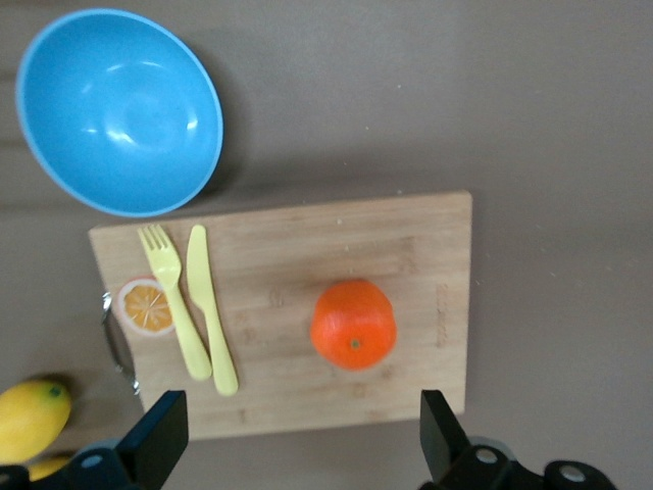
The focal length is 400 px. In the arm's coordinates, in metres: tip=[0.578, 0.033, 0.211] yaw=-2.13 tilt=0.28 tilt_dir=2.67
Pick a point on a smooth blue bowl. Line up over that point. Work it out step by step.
Smooth blue bowl: pixel (118, 104)
Going straight down, the gripper lands at: (311, 241)
Offset right in the image ≈ -0.142 m
Offset up in the image ≈ 0.116 m
Image right, in the arm's axes = (cos(yaw), sin(yaw)) = (cos(-2.13), sin(-2.13)) = (-0.531, -0.848)
Image up, in the arm's axes = (-sin(yaw), cos(yaw)) = (0.848, -0.531)
Move = offset right × image right + offset up × image up = -0.142 × (-0.531, -0.848) + 0.116 × (0.848, -0.531) = (0.174, 0.059) m
New position = tip + move = (0.578, 0.033) + (0.174, 0.059) = (0.752, 0.092) m
Length of the move = √(0.174² + 0.059²) = 0.184 m
Already lined up (within 0.02 m)? 0.184 ≥ 0.02, so no
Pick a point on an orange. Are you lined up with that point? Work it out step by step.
Orange: pixel (352, 327)
Going straight down, the gripper lands at: (311, 241)
Offset right in the image ≈ 0.031 m
Offset up in the image ≈ -0.051 m
Image right, in the arm's axes = (cos(yaw), sin(yaw)) = (cos(-2.13), sin(-2.13)) = (-0.531, -0.848)
Image up, in the arm's axes = (-sin(yaw), cos(yaw)) = (0.848, -0.531)
Move = offset right × image right + offset up × image up = 0.031 × (-0.531, -0.848) + (-0.051) × (0.848, -0.531) = (-0.060, 0.001) m
New position = tip + move = (0.578, 0.033) + (-0.060, 0.001) = (0.518, 0.034) m
Length of the move = √((-0.060)² + 0.001²) = 0.060 m
Lined up (within 0.02 m)? 0.060 ≥ 0.02, so no
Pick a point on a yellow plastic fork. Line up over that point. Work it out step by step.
Yellow plastic fork: pixel (164, 260)
Going straight down, the gripper lands at: (311, 241)
Offset right in the image ≈ -0.127 m
Offset up in the image ≈ -0.011 m
Image right, in the arm's axes = (cos(yaw), sin(yaw)) = (cos(-2.13), sin(-2.13)) = (-0.531, -0.848)
Image up, in the arm's axes = (-sin(yaw), cos(yaw)) = (0.848, -0.531)
Move = offset right × image right + offset up × image up = -0.127 × (-0.531, -0.848) + (-0.011) × (0.848, -0.531) = (0.058, 0.114) m
New position = tip + move = (0.578, 0.033) + (0.058, 0.114) = (0.636, 0.147) m
Length of the move = √(0.058² + 0.114²) = 0.128 m
Already lined up (within 0.02 m)? 0.128 ≥ 0.02, so no
